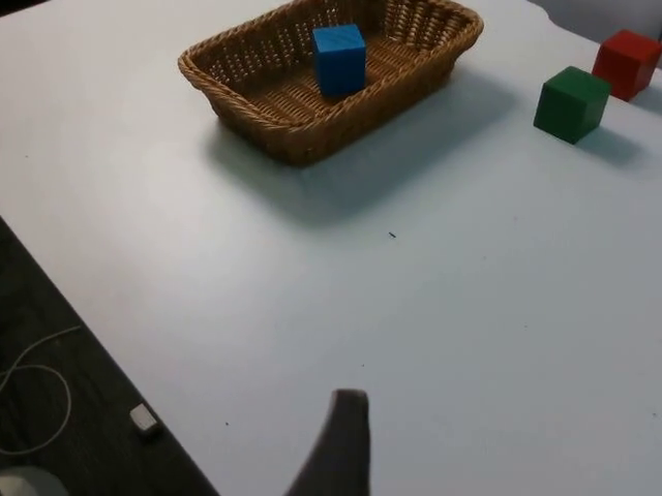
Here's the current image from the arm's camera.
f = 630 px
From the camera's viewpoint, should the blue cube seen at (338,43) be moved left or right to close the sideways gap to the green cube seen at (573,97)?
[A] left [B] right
[B] right
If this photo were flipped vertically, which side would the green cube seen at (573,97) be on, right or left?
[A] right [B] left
[A] right
